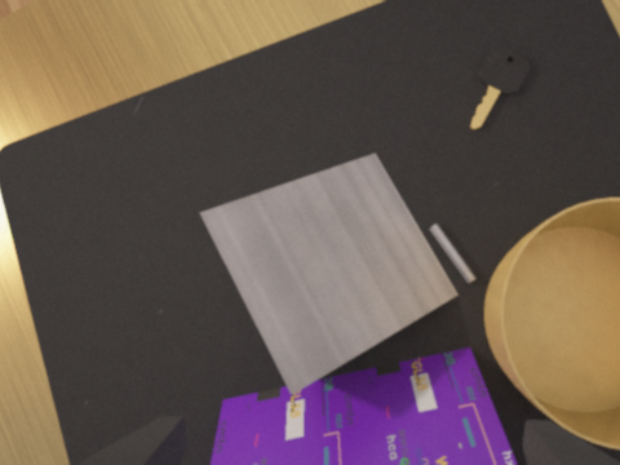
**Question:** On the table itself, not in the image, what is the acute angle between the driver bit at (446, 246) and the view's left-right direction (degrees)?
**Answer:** 57 degrees.

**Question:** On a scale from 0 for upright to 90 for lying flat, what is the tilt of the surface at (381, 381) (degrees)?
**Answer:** 39 degrees.

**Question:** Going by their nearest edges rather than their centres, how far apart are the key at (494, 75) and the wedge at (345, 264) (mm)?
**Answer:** 53 mm.

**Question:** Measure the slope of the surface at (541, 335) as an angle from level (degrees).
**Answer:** 0 degrees.

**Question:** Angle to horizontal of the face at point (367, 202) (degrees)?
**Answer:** 30 degrees.

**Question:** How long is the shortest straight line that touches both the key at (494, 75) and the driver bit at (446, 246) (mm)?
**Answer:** 57 mm.

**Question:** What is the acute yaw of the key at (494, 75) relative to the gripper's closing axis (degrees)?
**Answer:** 61 degrees.

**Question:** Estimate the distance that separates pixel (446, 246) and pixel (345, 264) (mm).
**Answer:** 57 mm.

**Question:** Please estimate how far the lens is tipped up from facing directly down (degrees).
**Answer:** 13 degrees.

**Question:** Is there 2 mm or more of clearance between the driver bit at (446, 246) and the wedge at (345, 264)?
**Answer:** Yes.

